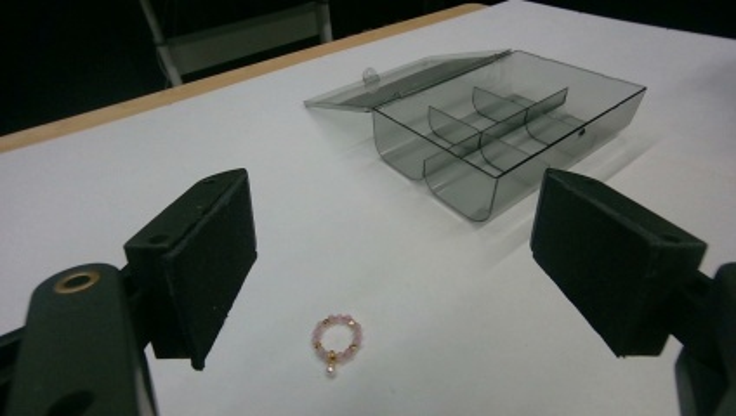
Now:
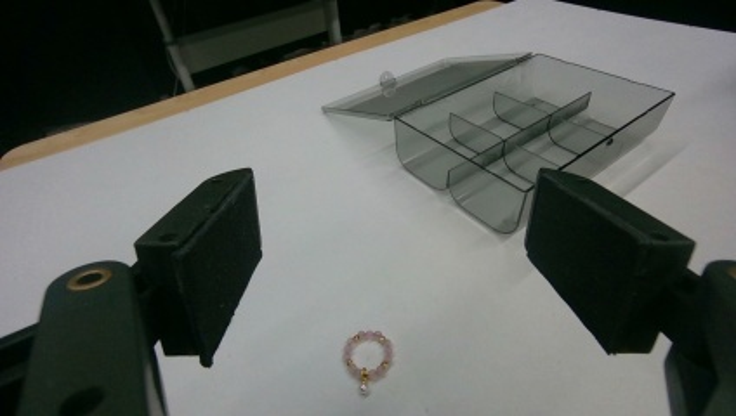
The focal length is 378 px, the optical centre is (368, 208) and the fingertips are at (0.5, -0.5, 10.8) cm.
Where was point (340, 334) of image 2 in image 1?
[311, 320]
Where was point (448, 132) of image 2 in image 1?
[428, 125]
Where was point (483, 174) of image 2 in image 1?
[461, 164]
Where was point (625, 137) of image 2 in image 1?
[598, 130]
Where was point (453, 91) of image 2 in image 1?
[432, 84]
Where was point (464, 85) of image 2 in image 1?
[442, 79]
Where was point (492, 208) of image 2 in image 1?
[466, 197]
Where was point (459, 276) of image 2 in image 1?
[432, 263]
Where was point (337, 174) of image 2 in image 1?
[316, 165]
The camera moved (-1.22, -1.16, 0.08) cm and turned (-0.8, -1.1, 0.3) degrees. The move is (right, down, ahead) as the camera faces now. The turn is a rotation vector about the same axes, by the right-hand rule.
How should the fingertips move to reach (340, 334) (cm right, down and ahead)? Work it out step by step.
Match in image 1: (311, 320)
Lens distortion: small
With the camera's turn undone = (311, 320) rotated by (0.8, 1.1, -0.3) degrees = (319, 314)
Shift in x = 319 - 340 = -21 px
Pixels from centre = 319 - 368 = -49 px
Depth = (focal length * move right - pixels from centre * move ahead) / shift = (378 * (-1.22) - (-49) * 0.08) / (-21) = (-461.16 - (-3.92)) / (-21) = -457.24 / (-21) = 21.8 cm
Right of the camera = (x - centre x) * depth / focal length = (340 - 368) * 21.8 / 378 = -1.6 cm
Down from the camera = (y - centre y) * depth / focal length = (334 - 208) * 21.8 / 378 = 7.3 cm
From the fingertips = (right, down, depth) - fingertips = (-1.6, 7.3, 21.8) - (0.5, -0.5, 10.8) = (-2.1, 7.8, 11.0) cm
If I closed now, would that point be between the fingertips? no
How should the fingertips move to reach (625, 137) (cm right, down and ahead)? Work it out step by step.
Match in image 1: (598, 130)
Lens distortion: small
With the camera's turn undone = (598, 130) rotated by (0.8, 1.1, -0.3) degrees = (608, 122)
Shift in x = 608 - 625 = -17 px
Pixels from centre = 608 - 368 = 240 px
Depth = (focal length * move right - pixels from centre * move ahead) / shift = (378 * (-1.22) - 240 * 0.08) / (-17) = (-461.16 - 19.2) / (-17) = -480.36 / (-17) = 28.3 cm
Right of the camera ≈ 19.5 cm
Down from the camera ≈ -5.3 cm
From the fingertips = (right, down, depth) - fingertips = (19.5, -5.3, 28.3) - (0.5, -0.5, 10.8) = (19.0, -4.8, 17.5) cm
If I closed now, would that point be between the fingertips? no
